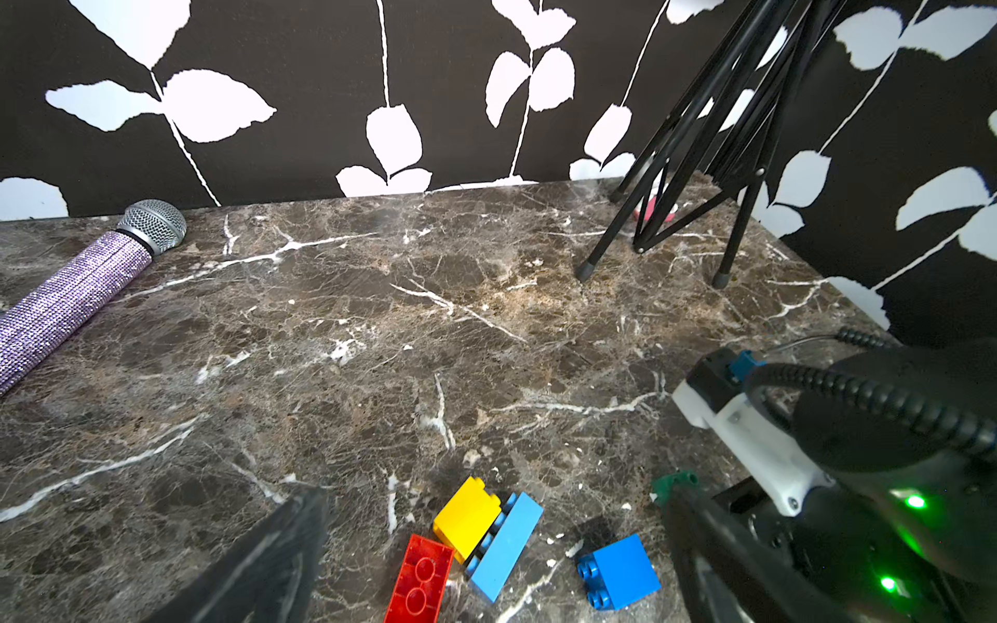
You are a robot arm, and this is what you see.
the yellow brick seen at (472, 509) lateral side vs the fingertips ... left
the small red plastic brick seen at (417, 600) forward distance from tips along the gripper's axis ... 58 mm
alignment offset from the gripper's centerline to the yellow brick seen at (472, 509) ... left: 12 mm; down: 150 mm
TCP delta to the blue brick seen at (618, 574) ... right: 88 mm; down: 177 mm; forward: 73 mm
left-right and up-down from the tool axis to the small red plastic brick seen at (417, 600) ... left: 47 mm; down: 176 mm
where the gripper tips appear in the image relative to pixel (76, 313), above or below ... below
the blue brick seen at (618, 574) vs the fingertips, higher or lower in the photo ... lower
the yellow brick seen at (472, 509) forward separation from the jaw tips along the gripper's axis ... 99 mm
